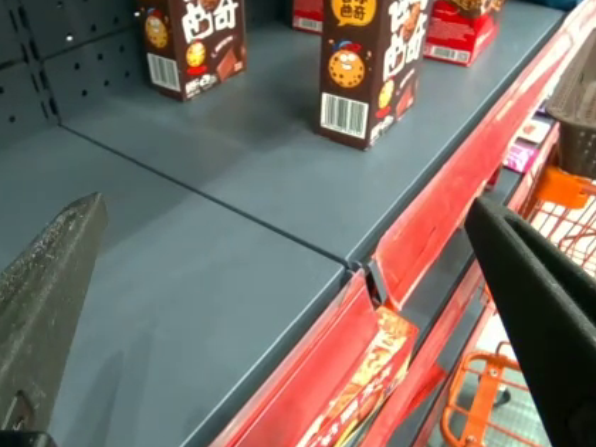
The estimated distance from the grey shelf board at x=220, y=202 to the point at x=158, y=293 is 0.09 m.
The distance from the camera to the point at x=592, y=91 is 0.75 m.
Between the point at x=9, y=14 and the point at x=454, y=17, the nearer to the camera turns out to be the point at x=9, y=14.
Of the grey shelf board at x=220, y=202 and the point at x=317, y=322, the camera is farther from the grey shelf board at x=220, y=202.
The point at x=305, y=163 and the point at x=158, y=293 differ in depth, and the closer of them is the point at x=158, y=293.
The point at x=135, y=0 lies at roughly 0.40 m from the camera.
